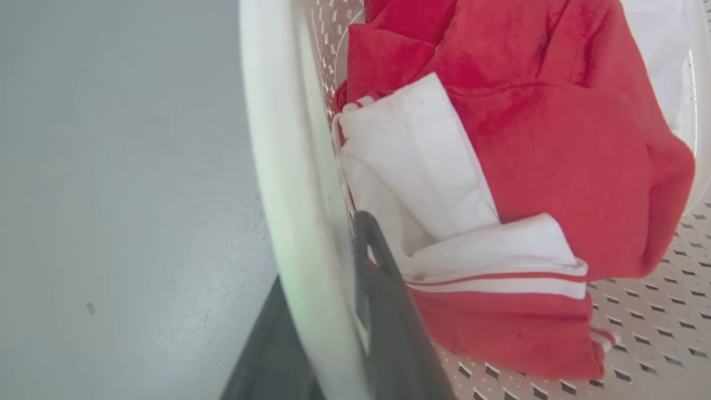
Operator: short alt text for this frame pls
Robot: Red and white clothes in a white basket
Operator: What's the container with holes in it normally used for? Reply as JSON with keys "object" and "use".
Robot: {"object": "perforated basket", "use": "holding or carrying items such as laundry"}
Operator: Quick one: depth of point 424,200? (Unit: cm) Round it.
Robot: 16
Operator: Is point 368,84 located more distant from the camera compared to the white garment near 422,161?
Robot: Yes
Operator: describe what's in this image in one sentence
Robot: A dark gripper is at the rim of a white perforated basket holding red and white fabric items, with a plain grey surface to the left.
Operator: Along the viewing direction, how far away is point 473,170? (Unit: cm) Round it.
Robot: 16
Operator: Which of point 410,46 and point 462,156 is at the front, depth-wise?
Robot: point 462,156
